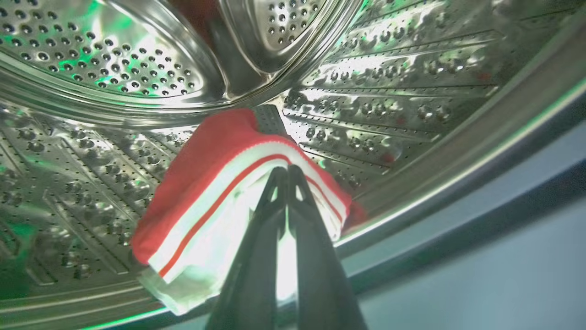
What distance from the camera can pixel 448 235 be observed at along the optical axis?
11.8 centimetres

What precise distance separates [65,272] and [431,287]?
208 mm

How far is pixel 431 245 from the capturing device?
122 mm

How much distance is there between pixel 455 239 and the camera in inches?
4.59

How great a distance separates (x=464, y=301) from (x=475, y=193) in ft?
0.176

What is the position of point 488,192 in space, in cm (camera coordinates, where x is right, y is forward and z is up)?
(9.9, 11.0, -1.7)

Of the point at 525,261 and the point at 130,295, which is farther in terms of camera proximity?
the point at 130,295

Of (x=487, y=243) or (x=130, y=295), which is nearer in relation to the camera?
(x=487, y=243)

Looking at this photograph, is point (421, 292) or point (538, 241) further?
point (421, 292)

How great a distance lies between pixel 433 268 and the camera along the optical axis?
118 millimetres

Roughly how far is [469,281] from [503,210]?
0.038 meters

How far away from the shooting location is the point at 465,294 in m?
0.106

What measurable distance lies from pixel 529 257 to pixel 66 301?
0.234m

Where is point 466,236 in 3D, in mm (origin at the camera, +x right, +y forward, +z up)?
(90, 114, -40)

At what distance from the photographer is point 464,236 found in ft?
0.373

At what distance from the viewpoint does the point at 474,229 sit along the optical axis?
0.111m

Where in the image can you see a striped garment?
(206, 183)

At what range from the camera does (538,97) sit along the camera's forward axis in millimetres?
101
